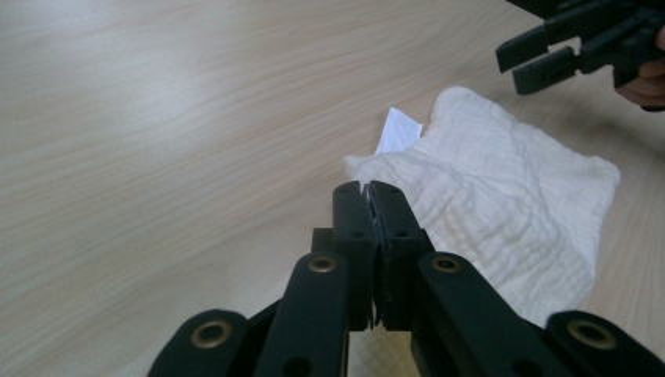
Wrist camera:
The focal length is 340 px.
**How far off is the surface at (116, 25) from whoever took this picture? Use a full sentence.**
The surface at (116, 25) is at a depth of 27.9 cm.

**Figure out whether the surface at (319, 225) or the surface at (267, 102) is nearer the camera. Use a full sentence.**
Between the surface at (267, 102) and the surface at (319, 225), the one closer to the camera is the surface at (319, 225).

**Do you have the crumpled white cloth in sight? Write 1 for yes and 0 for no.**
1

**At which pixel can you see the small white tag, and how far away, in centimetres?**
(400, 129), 25.7 cm

